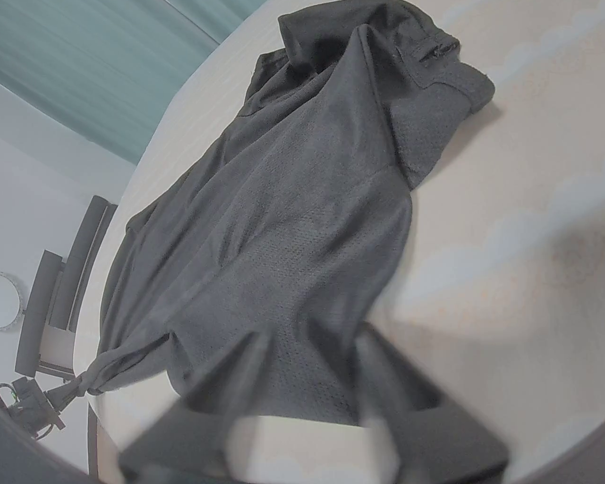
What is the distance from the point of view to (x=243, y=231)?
0.153 metres

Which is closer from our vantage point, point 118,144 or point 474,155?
point 474,155

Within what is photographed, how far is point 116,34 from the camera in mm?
978

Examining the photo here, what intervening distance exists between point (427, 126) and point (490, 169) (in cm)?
3.5

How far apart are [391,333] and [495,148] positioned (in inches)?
3.49

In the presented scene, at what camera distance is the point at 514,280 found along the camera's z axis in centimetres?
6.9

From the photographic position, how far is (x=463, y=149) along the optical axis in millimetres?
92

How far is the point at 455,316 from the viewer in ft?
0.260

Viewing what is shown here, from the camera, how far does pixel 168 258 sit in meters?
0.249

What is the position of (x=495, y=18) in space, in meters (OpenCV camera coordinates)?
(0.126, -0.136, 0.088)

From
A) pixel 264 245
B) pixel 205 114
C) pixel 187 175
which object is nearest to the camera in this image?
pixel 264 245

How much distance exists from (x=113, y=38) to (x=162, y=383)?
1983 millimetres

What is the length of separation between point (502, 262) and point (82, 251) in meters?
2.540

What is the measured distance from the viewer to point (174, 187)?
310mm

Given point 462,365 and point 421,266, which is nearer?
point 462,365

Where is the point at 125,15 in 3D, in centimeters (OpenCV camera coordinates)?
(-111.8, -132.6, 88.4)

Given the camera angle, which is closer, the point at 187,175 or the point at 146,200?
the point at 187,175

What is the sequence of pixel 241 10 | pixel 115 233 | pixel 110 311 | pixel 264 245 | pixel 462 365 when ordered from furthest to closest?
pixel 241 10 > pixel 115 233 > pixel 110 311 > pixel 264 245 > pixel 462 365

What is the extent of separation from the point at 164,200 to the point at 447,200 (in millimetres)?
345

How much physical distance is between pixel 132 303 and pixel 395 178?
1.122 feet

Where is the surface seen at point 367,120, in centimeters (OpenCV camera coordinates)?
(3.1, -5.6, 10.3)

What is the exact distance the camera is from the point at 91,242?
1.771 meters

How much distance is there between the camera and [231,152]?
227mm
